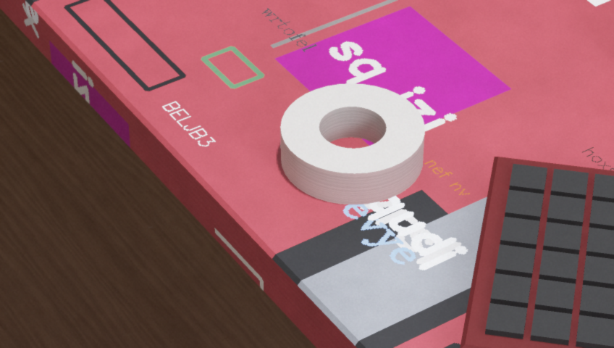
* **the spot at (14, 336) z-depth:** 2.079m
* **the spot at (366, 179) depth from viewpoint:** 0.861m
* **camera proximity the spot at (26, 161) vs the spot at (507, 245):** the spot at (507, 245)
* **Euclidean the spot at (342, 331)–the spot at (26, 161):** 1.550m
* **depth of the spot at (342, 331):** 0.809m
